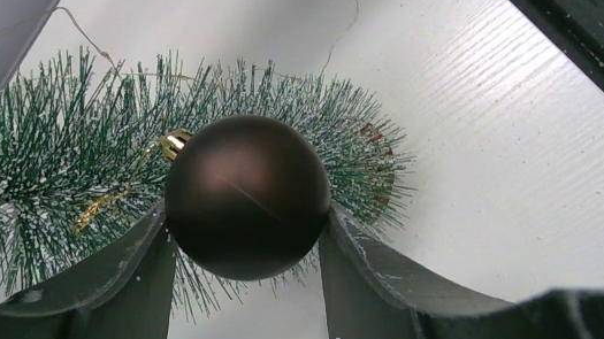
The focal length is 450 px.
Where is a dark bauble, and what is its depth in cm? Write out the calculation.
Pixel: (246, 199)
Edges: (188, 256), (304, 140)
Size in pixels = √((304 - 188)² + (256 - 140)²) = 164 px
Real size ≈ 4.7 cm
Depth = focal length · real size / size in pixels = 450 · 4.7 / 164 = 12.9 cm
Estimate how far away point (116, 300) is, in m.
0.074
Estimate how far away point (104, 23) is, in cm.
59.6
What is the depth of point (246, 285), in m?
0.430
